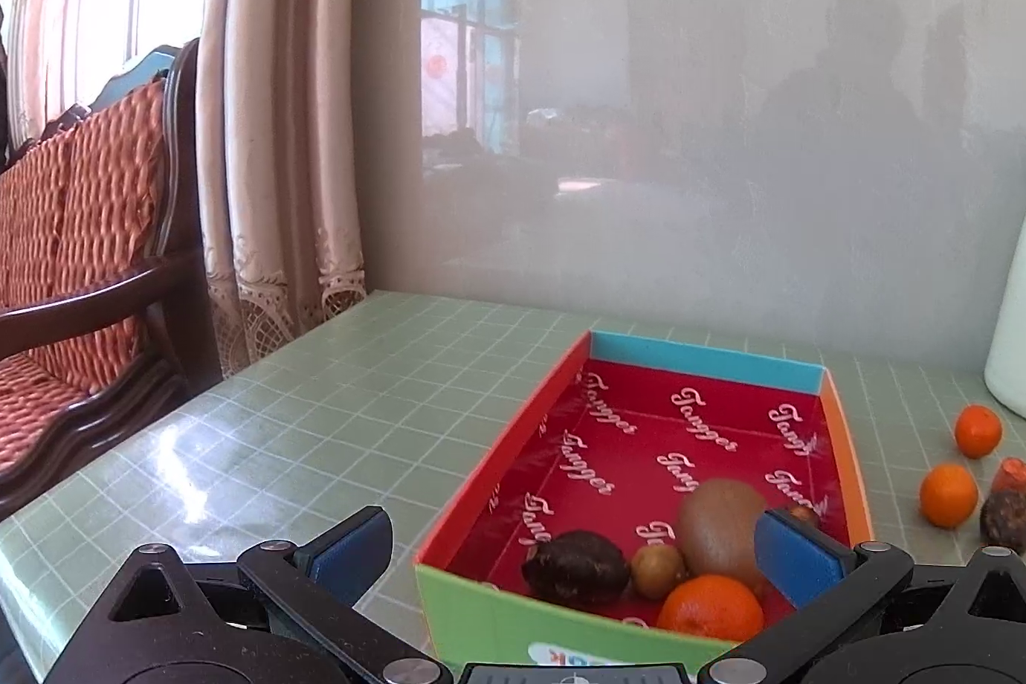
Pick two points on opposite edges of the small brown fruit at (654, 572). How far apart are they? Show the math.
True size ≈ 2.4 cm
Edge pixels: (631, 575), (685, 569)
Apparent size = sqrt((685 - 631)^2 + (575 - 569)^2) = 54 px
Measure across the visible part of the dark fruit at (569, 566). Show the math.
True size ≈ 4.4 cm
Edge pixels: (528, 557), (630, 581)
Apparent size = sqrt((630 - 528)^2 + (581 - 557)^2) = 105 px
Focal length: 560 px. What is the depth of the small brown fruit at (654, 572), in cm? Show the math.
Depth = focal length * true size / apparent size = 560 * 2.4 / 54 = 24.9 cm
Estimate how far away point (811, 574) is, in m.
0.104
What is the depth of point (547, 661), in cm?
17.8
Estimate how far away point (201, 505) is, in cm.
27.3
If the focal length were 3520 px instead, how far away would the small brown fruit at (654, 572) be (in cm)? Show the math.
Depth = focal length * true size / apparent size = 3520 * 2.4 / 54 = 156.4 cm
